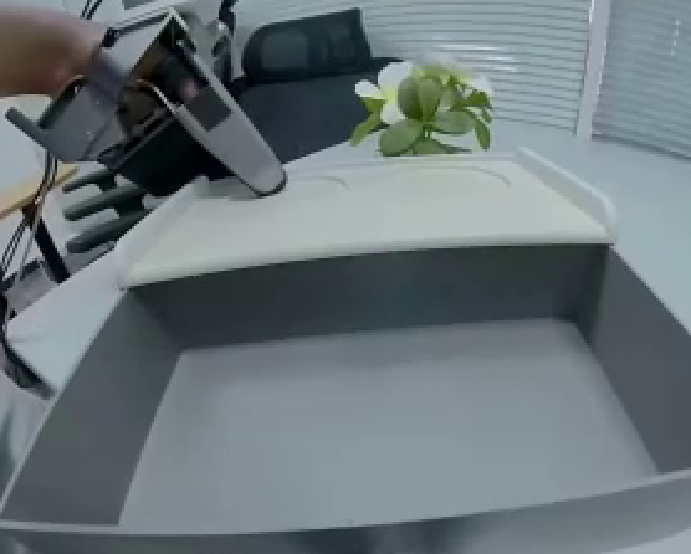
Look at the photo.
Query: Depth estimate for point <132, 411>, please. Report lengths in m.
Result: 0.167 m
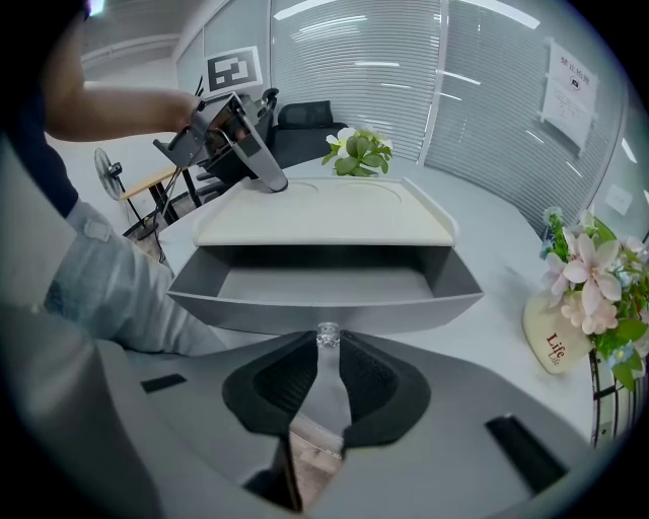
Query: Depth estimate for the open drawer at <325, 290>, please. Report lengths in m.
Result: 0.158 m
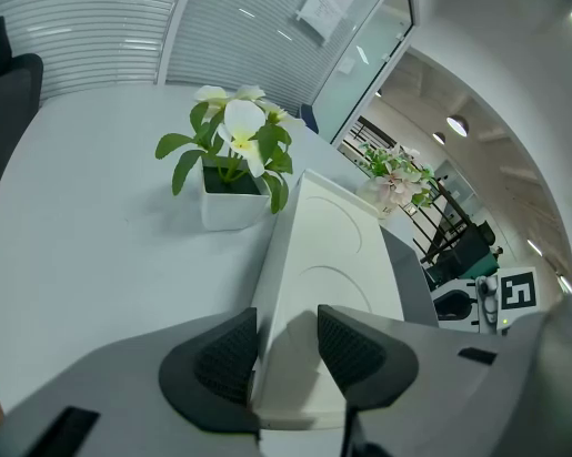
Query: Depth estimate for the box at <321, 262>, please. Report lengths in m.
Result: 0.138 m
